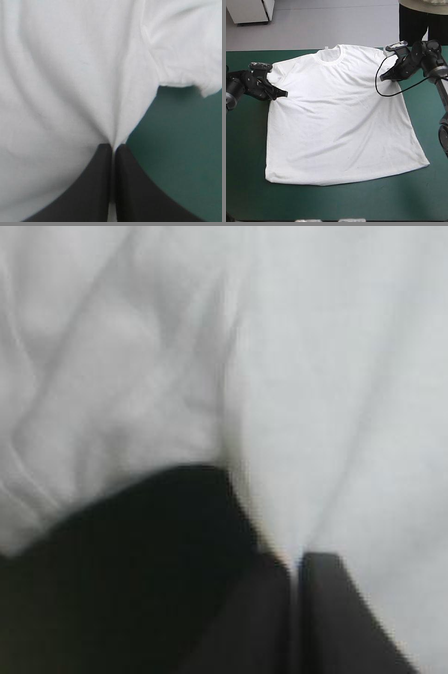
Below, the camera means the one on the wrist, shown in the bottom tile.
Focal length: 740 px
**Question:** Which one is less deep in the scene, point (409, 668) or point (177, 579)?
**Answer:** point (409, 668)

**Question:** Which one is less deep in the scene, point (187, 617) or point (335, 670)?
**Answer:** point (335, 670)

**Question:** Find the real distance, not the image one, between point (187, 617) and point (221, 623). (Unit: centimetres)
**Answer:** 12.0

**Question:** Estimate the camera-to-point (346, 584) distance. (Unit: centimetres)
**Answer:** 10.4

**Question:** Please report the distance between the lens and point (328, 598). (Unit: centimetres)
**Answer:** 9.9

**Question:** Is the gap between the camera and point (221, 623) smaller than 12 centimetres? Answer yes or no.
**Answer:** yes

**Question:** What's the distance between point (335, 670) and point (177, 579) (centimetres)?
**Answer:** 13.2

